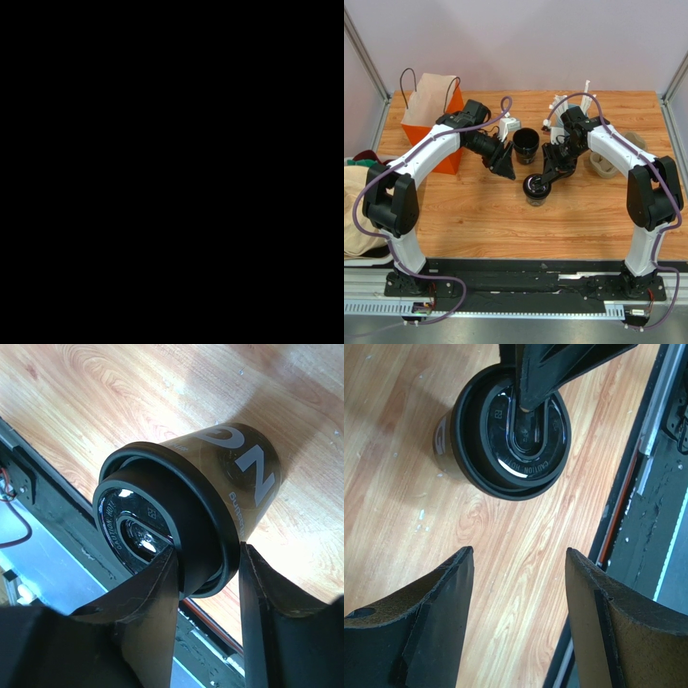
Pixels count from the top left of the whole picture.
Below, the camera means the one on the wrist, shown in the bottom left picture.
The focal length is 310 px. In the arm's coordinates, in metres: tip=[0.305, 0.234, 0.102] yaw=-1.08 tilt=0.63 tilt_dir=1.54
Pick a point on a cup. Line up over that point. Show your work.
Cup: pixel (232, 480)
Going straight down, the gripper lands at: (206, 550)
Error right in the picture: about 0.001 m
Error up in the picture: about 0.028 m
Picture right, in the arm's axes = (cos(yaw), sin(yaw)) = (cos(-1.08), sin(-1.08)) = (0.471, -0.882)
Picture up, in the arm's axes = (-sin(yaw), cos(yaw)) = (0.882, 0.471)
Move = error right * picture right + error up * picture up = 0.001 * (0.471, -0.882) + 0.028 * (0.882, 0.471) = (0.025, 0.012) m
Target = tip + move = (0.305, 0.234) + (0.025, 0.012) = (0.330, 0.246) m
Distance to move = sqrt(0.025^2 + 0.012^2) = 0.028 m
Lined up before moving (within 0.02 m)? 0.028 >= 0.02, so no
